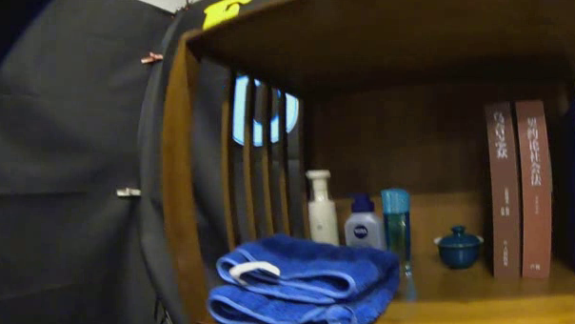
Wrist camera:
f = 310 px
Input: Quick one: depth of the small lidded teal pot at (457, 247)? Measure in m. No need to be exact. Reply in plain English.
Output: Its depth is about 0.37 meters.
Input: From the camera, how far is the small blue-capped bottle at (363, 222)? Measure in m. No need to be exact. Reply in plain English.
Output: Somewhere near 0.46 meters.
Input: Estimate the distance from the camera to the white pump bottle at (319, 206). Measure in m. No need to be exact. Reply in plain English.
Output: That's 0.48 meters.
Input: Find the depth of the point at (170, 307). Measure in m. No need to be exact. Reply in plain English.
Output: About 1.19 meters from the camera.
